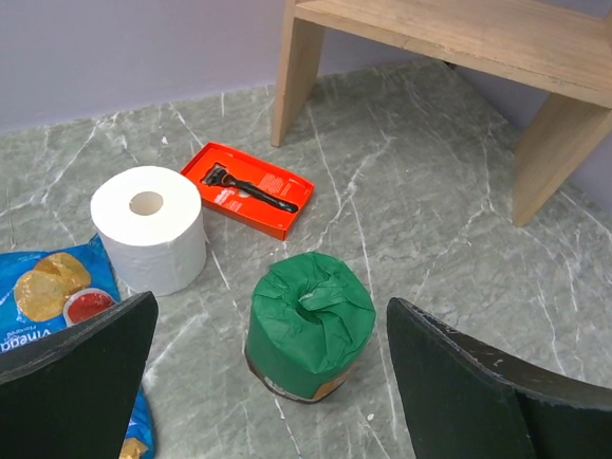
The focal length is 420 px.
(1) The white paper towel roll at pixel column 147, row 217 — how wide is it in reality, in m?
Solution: approximately 0.106 meters
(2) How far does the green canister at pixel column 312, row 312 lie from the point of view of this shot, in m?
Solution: approximately 0.371 meters
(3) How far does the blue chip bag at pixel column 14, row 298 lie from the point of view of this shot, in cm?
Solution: approximately 41.4 centimeters
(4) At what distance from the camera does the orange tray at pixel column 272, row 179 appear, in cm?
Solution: approximately 59.1 centimeters
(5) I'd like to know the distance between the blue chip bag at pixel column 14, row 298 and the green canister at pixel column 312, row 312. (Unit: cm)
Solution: approximately 30.2 centimeters
